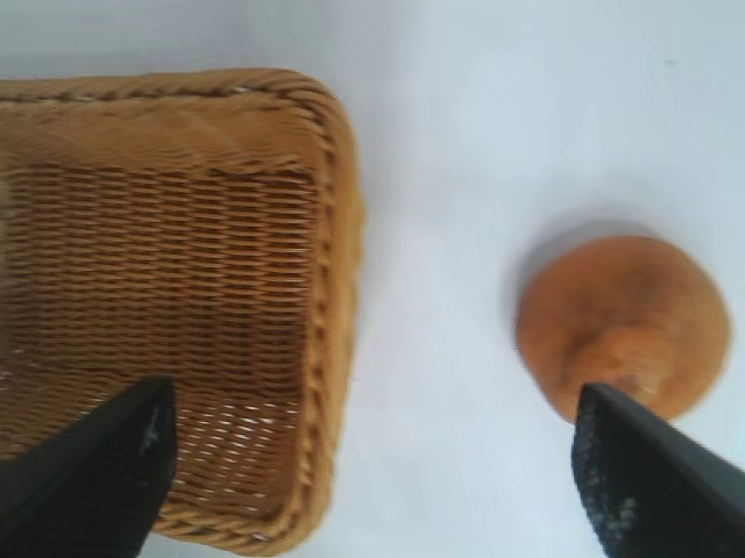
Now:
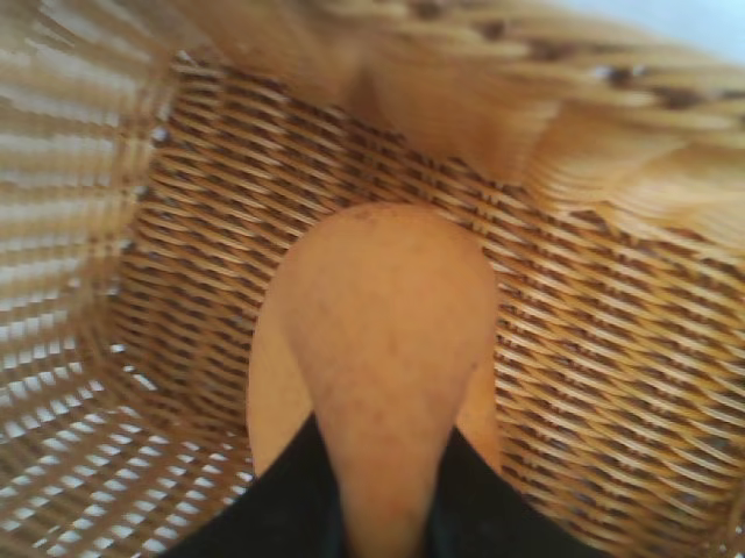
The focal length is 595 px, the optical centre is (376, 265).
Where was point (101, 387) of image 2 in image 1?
[10, 372]
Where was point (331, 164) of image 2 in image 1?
[89, 196]
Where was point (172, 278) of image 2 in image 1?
[32, 293]
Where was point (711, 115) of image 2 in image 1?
[115, 96]
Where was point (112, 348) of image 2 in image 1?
[13, 351]
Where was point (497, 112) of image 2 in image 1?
[91, 130]
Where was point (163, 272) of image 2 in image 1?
[27, 292]
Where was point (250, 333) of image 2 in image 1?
[78, 309]
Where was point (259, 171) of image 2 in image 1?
[56, 214]
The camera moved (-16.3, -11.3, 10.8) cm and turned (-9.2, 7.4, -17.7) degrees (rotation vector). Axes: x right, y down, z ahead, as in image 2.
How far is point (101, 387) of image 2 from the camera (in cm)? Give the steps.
Match in image 1: (10, 372)
Lens distortion: small
Without the rotation = (10, 372) rotated by (9.2, -7.4, 17.7) degrees = (-107, 143)
Parallax in y = 143 - 387 = -244 px
Pixels from centre = 143 - 265 = -122 px
Depth = (focal length · move down - pixels from centre · move ahead) / parallax = (595 · (-11.3) - (-122) · 10.8) / (-244) = (-6723.5 - (-1317.6)) / (-244) = -5405.9 / (-244) = 22.2 cm
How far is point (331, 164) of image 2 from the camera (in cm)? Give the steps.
Match in image 1: (89, 196)
Lens distortion: small
Without the rotation = (89, 196) rotated by (9.2, -7.4, 17.7) degrees = (28, -20)
Parallax in x = 28 - 331 = -303 px
Pixels from centre = 28 - 376 = -348 px
Depth = (focal length · move right - pixels from centre · move ahead) / parallax = (595 · (-16.3) - (-348) · 10.8) / (-303) = (-9698.5 - (-3758.4)) / (-303) = -5940.1 / (-303) = 19.6 cm
